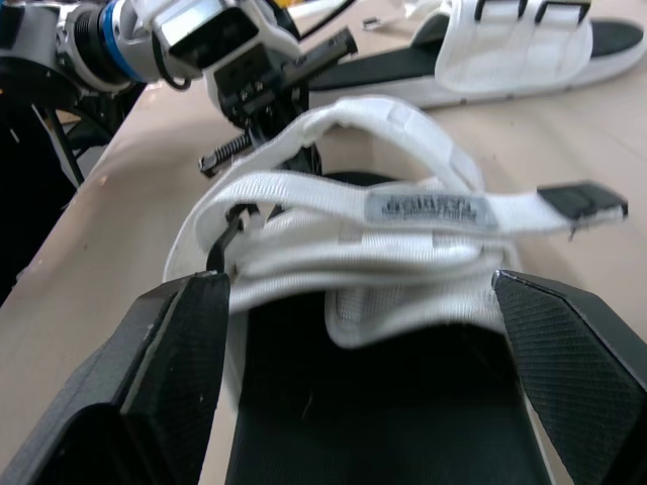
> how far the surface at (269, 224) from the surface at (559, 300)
The direct distance between the surface at (269, 224) and the surface at (559, 300) works out to 91 millimetres.
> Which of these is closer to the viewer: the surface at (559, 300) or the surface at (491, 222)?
The nearer to the camera, of the surface at (559, 300) and the surface at (491, 222), is the surface at (559, 300).
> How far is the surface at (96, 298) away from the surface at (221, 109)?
A straight line from the surface at (96, 298) to the surface at (221, 109) would be 132 millimetres long.
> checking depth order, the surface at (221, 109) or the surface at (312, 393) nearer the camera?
Of the surface at (221, 109) and the surface at (312, 393), the camera is closer to the surface at (312, 393).
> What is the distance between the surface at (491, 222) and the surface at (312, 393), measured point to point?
From the surface at (491, 222) to the surface at (312, 393) it is 81 millimetres.
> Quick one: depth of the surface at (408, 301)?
The surface at (408, 301) has a depth from the camera of 121 millimetres.
